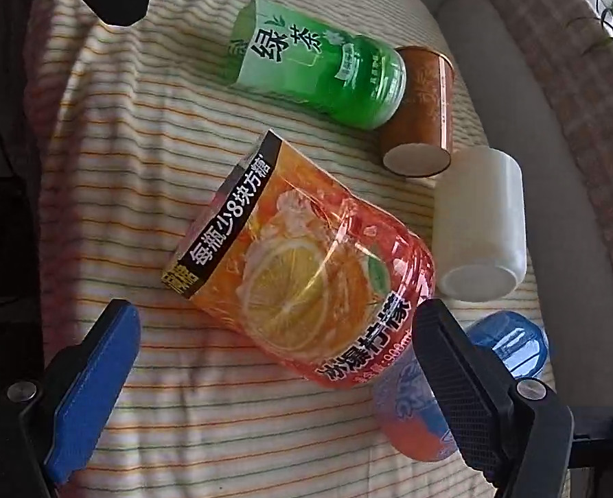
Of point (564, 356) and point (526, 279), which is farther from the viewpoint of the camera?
point (564, 356)

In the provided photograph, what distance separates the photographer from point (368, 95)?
255 mm

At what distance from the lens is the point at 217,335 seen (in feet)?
0.636

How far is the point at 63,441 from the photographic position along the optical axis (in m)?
0.064

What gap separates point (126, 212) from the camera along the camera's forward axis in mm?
184

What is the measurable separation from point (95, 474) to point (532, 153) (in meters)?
0.551

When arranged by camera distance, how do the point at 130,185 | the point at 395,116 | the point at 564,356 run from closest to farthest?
the point at 130,185 < the point at 395,116 < the point at 564,356

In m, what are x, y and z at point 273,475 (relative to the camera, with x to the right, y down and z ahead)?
(-0.014, 0.111, 0.185)

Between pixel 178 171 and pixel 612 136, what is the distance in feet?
1.561

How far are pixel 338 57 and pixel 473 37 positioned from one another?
43.6 cm

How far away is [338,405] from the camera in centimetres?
21.9

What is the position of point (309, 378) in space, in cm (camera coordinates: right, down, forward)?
(0.2, 5.5, 17.4)

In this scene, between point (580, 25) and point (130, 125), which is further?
point (580, 25)

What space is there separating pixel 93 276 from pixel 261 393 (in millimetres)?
96

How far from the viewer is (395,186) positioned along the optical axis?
0.306 meters

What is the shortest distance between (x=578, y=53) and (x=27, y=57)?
0.583m

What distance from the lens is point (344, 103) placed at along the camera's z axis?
0.259 metres

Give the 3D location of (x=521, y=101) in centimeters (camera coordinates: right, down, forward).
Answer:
(29.4, -18.7, 49.2)

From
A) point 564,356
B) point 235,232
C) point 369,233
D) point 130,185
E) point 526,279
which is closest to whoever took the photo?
point 235,232

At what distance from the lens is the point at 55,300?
16.8 centimetres

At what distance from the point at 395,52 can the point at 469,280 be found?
162 mm

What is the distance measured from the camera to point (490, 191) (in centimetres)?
26.6

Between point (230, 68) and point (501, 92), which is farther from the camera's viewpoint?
point (501, 92)
